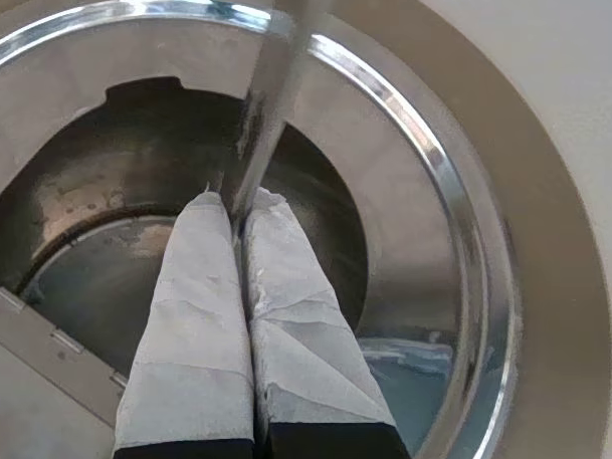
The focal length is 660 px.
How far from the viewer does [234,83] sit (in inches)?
10.60

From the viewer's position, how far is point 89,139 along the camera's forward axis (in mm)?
245

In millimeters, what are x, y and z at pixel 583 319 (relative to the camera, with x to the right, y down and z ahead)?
(102, 34, 269)

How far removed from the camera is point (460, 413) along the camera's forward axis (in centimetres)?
24.6

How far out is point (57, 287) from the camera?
0.23 metres

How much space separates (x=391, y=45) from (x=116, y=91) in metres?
0.12

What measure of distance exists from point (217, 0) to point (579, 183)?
169 millimetres

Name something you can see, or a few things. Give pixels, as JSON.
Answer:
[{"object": "utensil handle", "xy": [303, 3]}]

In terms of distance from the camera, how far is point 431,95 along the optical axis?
290 mm

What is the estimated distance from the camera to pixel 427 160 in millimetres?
279

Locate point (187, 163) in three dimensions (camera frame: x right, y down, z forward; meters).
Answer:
(-0.047, -0.026, 0.256)

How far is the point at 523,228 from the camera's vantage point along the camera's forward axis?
0.28 meters

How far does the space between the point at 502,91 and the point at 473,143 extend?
3.0cm

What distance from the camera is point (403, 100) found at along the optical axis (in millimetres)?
285

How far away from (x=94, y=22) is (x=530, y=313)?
0.679 feet
